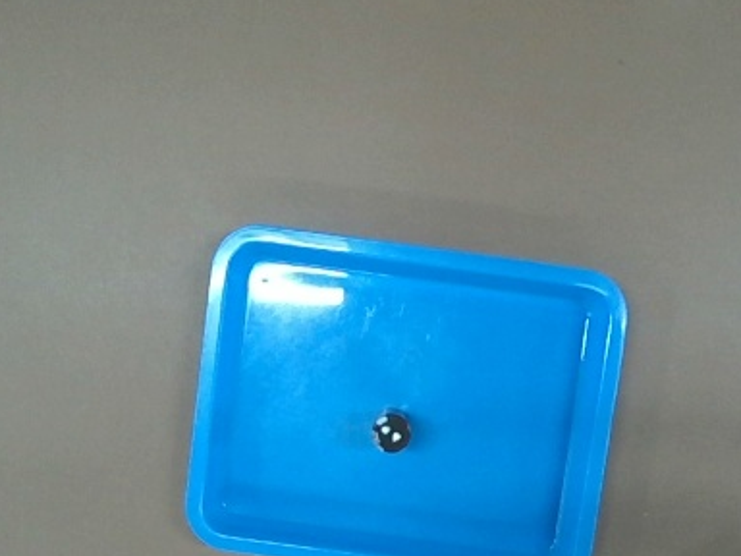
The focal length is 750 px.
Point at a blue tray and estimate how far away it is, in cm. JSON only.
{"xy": [238, 516], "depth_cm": 62.9}
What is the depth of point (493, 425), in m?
0.63
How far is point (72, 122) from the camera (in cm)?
60.8
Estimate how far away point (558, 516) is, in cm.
63.7
